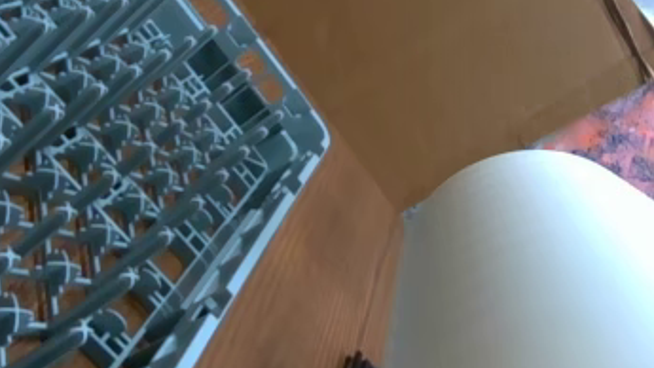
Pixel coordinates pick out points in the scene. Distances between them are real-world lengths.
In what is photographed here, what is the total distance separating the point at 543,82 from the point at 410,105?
19.5cm

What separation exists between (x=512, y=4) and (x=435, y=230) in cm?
80.4

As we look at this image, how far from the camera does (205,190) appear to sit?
0.565 metres

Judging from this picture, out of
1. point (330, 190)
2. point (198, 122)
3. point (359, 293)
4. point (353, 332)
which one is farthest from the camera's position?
point (330, 190)

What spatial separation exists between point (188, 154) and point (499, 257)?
0.526 m

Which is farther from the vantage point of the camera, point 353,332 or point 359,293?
point 359,293

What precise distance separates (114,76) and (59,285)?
0.202m

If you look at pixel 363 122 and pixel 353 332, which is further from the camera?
pixel 363 122

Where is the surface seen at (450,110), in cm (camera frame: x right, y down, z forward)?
(18.7, -10.9, 92.6)

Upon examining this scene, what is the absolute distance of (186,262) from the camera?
0.535 meters

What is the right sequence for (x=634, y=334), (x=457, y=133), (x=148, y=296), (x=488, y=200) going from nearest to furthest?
(x=634, y=334) < (x=488, y=200) < (x=148, y=296) < (x=457, y=133)

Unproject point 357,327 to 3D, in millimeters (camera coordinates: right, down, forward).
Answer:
(37, 172, 727)

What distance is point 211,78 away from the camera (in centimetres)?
69.0

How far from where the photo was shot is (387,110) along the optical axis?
0.945 meters

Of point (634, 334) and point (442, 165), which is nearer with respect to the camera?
point (634, 334)

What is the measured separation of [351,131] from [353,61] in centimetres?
10.7

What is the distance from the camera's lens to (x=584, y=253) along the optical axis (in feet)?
0.287

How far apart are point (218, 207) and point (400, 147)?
43.8 cm

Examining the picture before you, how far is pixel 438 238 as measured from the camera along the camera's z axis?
0.120 meters

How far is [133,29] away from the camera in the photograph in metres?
0.634

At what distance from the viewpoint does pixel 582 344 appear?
0.224ft

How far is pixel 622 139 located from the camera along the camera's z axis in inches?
35.05

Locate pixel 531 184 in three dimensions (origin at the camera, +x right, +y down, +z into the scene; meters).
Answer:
(0.041, 0.000, 0.119)
